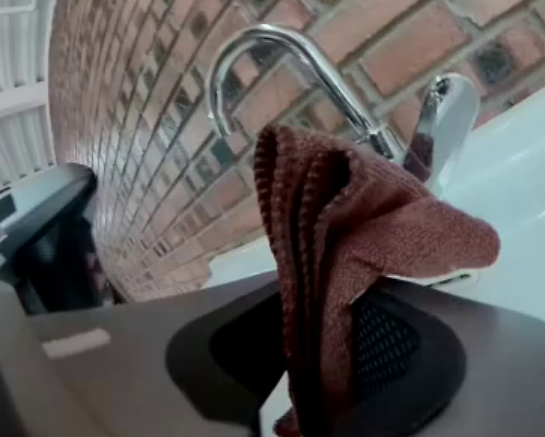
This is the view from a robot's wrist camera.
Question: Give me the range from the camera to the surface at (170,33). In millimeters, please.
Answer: Estimated at 324 mm.

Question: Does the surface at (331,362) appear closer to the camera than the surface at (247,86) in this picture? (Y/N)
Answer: Y

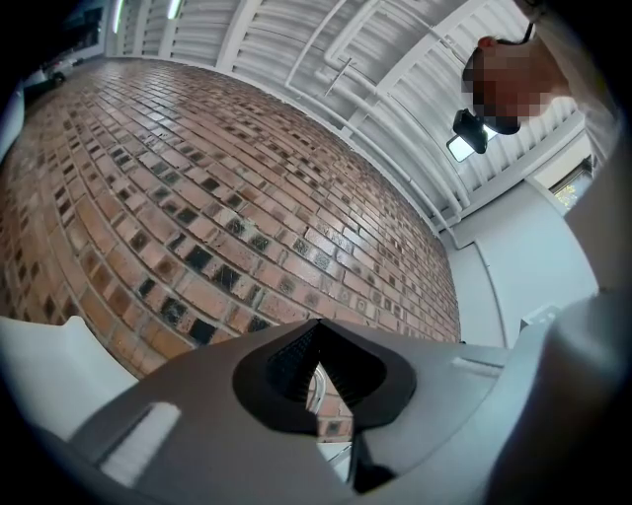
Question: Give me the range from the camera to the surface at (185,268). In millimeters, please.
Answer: Estimated at 257 mm.

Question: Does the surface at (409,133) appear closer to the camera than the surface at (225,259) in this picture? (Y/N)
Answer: N

